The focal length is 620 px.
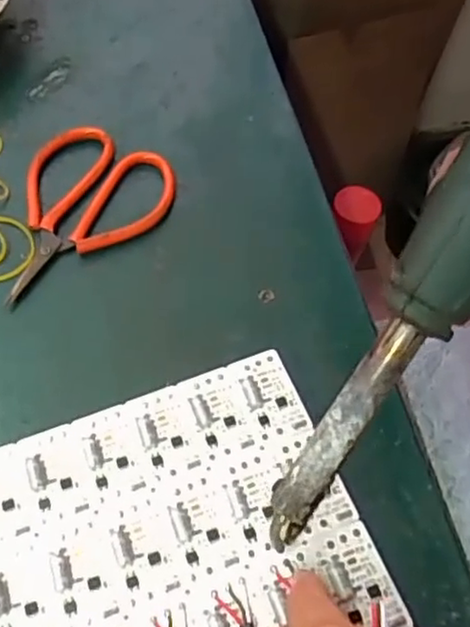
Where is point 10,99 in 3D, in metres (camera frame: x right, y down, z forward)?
(-0.142, -0.137, 0.367)

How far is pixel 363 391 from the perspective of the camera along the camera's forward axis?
238mm

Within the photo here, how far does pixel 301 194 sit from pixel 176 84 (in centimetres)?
11.2

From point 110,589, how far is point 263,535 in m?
0.065

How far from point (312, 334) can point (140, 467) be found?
0.104m

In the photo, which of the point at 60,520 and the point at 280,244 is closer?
the point at 60,520

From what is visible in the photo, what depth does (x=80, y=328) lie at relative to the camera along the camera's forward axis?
30.7 cm

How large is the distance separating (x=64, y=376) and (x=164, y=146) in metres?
0.151

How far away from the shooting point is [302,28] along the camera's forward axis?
32.47 inches

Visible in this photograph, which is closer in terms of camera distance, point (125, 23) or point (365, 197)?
point (125, 23)

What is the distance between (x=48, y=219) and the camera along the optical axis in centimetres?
32.5

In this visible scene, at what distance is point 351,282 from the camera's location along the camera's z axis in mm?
331

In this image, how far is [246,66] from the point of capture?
0.389m

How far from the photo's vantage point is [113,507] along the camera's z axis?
27.2cm

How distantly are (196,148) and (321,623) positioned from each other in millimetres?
251

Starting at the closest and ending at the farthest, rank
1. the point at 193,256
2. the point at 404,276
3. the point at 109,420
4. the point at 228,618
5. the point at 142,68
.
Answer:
1. the point at 404,276
2. the point at 228,618
3. the point at 109,420
4. the point at 193,256
5. the point at 142,68

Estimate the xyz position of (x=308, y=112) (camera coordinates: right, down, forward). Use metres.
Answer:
(0.113, -0.322, 0.979)

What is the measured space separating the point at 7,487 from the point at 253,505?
4.14 inches

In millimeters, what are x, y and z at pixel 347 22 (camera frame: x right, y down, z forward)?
(153, -405, 846)

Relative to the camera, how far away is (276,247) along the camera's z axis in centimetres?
34.1

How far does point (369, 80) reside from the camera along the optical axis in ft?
3.189

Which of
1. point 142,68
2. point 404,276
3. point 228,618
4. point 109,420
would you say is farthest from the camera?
point 142,68
